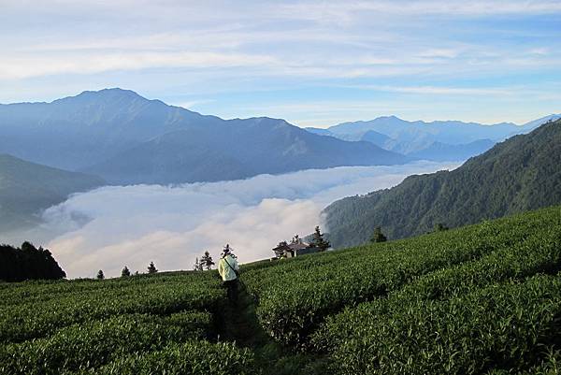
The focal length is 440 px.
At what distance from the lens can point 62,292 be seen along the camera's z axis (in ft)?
86.5

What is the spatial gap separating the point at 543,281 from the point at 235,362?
296 inches

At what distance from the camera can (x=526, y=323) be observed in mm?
8078

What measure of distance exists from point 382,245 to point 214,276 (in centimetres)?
1404

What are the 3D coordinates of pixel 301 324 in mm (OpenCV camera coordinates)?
(630, 4086, 13047)

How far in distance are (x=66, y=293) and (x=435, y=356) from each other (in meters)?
23.5

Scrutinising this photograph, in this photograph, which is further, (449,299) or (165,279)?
(165,279)

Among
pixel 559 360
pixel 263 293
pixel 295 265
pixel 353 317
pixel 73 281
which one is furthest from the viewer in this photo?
pixel 73 281

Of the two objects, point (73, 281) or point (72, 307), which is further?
point (73, 281)

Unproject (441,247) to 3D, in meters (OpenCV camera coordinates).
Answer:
(7.53, 2.79, 20.36)

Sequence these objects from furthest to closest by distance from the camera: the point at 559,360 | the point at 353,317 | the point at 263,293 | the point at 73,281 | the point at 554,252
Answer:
the point at 73,281
the point at 263,293
the point at 554,252
the point at 353,317
the point at 559,360

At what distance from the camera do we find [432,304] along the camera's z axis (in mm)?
10258

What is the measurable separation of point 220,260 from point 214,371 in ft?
45.8

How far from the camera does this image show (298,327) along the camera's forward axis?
520 inches

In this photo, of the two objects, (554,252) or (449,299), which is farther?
(554,252)

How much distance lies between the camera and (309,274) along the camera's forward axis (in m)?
20.0

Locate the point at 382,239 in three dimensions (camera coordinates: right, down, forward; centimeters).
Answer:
(1841, 941, 7838)

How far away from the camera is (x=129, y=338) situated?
36.8 feet

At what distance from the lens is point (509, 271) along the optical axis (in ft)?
42.6

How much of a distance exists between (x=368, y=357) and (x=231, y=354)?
2.87 meters

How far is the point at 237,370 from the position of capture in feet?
28.8

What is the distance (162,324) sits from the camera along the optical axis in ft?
43.9

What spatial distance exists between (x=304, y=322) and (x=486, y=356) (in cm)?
632
